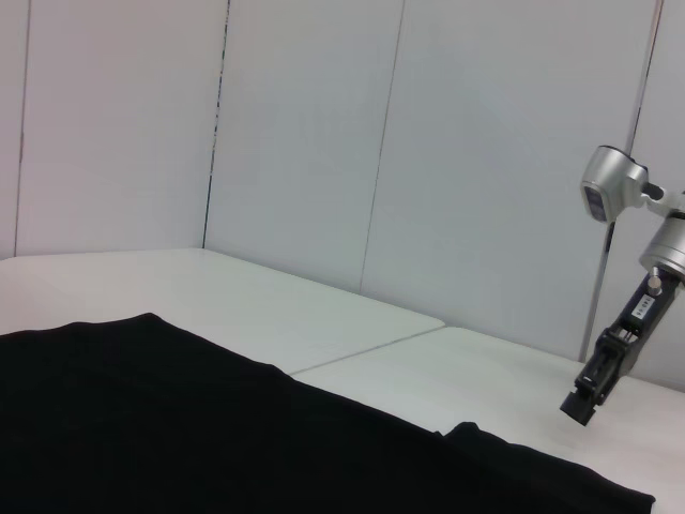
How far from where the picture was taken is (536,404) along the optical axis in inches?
28.80

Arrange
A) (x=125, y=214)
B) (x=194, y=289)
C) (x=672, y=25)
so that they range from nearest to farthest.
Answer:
(x=672, y=25) → (x=194, y=289) → (x=125, y=214)

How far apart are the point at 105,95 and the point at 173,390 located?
0.655m

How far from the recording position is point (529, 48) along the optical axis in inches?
37.21

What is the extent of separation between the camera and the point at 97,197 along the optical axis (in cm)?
111.3

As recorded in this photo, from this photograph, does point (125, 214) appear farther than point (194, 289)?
Yes

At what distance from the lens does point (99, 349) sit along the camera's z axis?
682 millimetres

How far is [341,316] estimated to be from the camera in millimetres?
968

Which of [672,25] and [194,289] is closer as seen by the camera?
[672,25]

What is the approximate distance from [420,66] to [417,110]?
0.223 feet

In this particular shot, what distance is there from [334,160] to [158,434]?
704 millimetres

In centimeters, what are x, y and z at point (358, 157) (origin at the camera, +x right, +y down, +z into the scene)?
(3.9, -17.6, 111.3)

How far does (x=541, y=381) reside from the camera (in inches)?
31.98

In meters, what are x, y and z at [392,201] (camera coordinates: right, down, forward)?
(0.095, -0.099, 1.084)

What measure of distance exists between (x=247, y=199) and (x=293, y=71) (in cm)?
25.3

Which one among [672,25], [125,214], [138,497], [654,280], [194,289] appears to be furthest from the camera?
[125,214]

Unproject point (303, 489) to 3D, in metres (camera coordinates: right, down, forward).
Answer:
(-0.023, 0.165, 0.473)

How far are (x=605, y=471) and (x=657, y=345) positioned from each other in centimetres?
36.2

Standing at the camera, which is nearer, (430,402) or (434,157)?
(430,402)

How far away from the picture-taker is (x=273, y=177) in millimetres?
1210

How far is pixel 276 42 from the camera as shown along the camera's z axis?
1.180 m

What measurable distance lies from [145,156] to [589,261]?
759 mm

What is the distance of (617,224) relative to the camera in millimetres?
899
